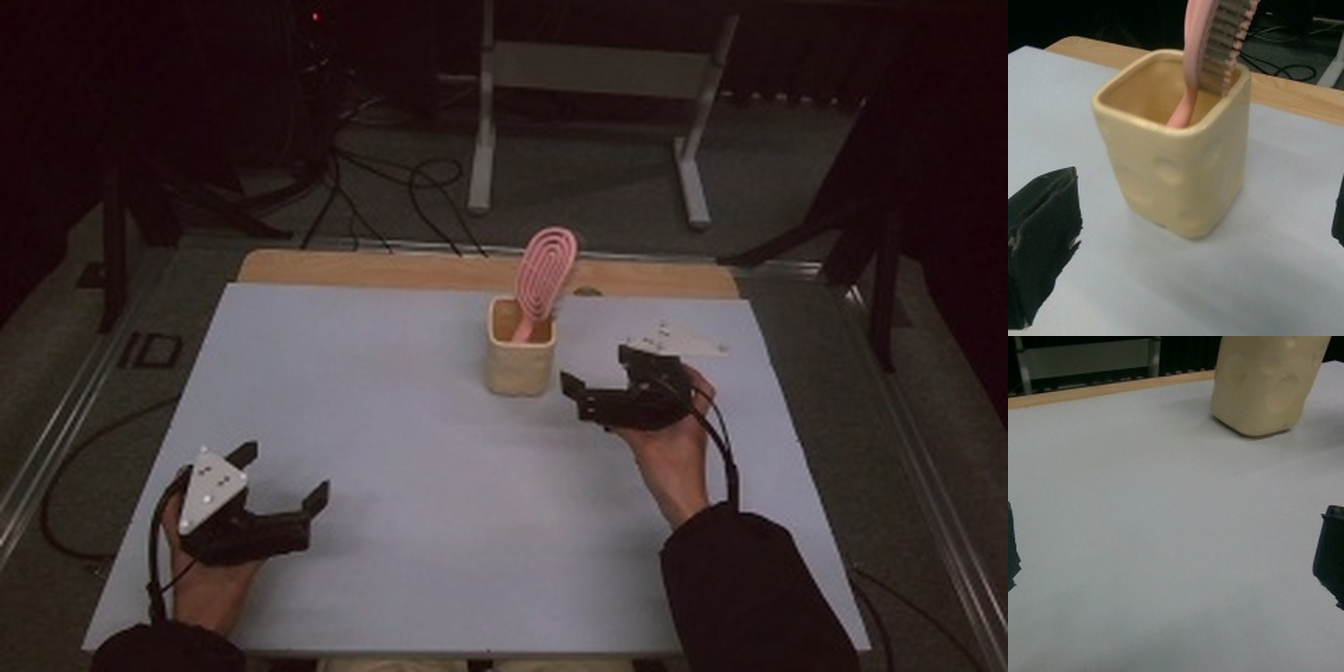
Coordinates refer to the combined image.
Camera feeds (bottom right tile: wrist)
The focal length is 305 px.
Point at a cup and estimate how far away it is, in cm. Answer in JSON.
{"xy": [1263, 381], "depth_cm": 29.3}
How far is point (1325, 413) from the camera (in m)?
0.395
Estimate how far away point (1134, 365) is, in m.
1.749
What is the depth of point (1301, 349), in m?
0.279
